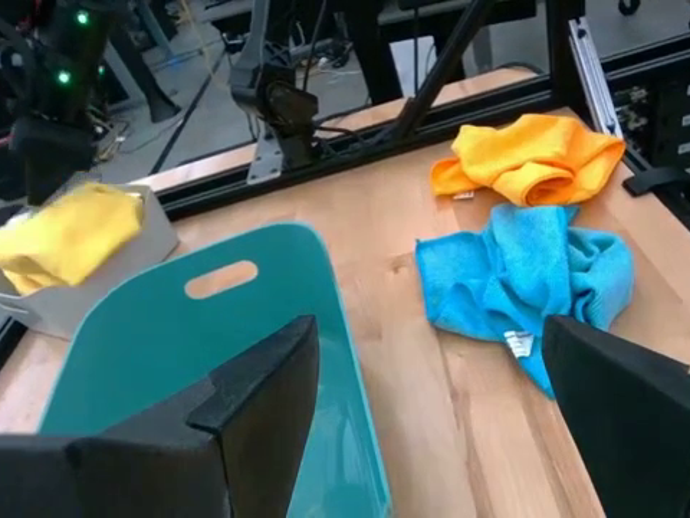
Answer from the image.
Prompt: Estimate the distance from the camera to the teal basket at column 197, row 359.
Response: I'd say 41.9 centimeters.

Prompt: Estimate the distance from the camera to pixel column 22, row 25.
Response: I'd say 43.0 centimeters.

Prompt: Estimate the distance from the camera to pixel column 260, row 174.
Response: I'd say 67.9 centimeters.

